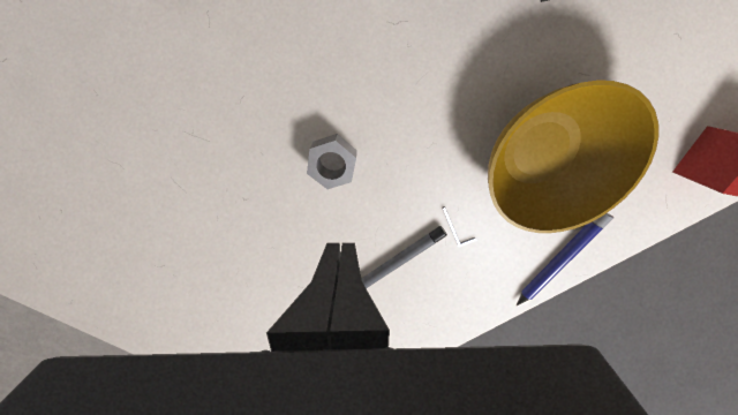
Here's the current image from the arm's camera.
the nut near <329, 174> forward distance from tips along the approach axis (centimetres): 12.5
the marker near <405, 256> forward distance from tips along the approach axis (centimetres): 12.4
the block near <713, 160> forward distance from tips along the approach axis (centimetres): 11.0
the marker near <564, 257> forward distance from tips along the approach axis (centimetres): 12.2
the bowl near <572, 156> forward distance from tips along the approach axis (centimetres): 12.9
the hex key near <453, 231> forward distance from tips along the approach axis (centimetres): 13.1
